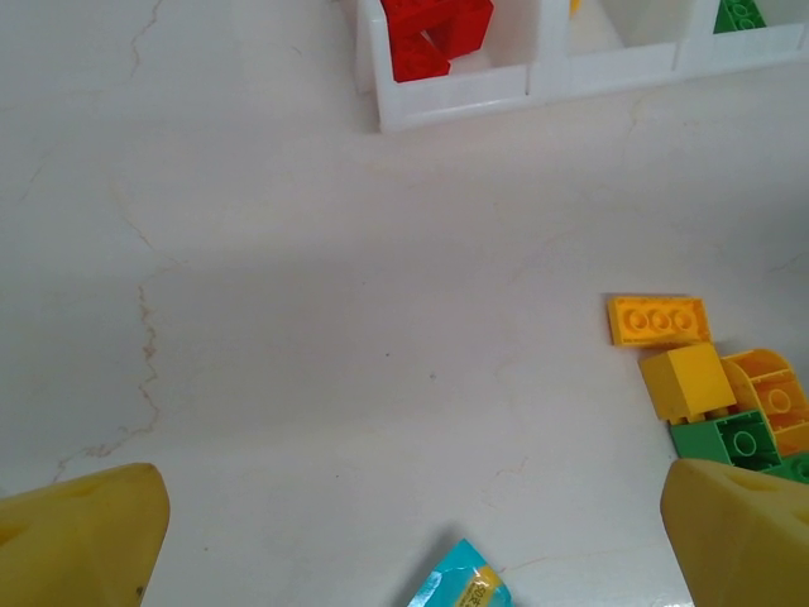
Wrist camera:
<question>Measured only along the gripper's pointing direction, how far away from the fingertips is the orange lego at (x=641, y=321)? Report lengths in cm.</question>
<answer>21.3 centimetres</answer>
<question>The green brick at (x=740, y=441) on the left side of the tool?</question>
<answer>nope</answer>
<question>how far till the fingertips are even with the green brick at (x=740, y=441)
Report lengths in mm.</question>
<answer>146 millimetres</answer>
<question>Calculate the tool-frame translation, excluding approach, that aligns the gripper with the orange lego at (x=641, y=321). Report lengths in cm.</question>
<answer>right 14.8 centimetres, then down 7.6 centimetres</answer>
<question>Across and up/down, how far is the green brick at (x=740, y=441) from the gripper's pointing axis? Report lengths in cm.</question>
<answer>right 18.4 centimetres, then down 11.7 centimetres</answer>
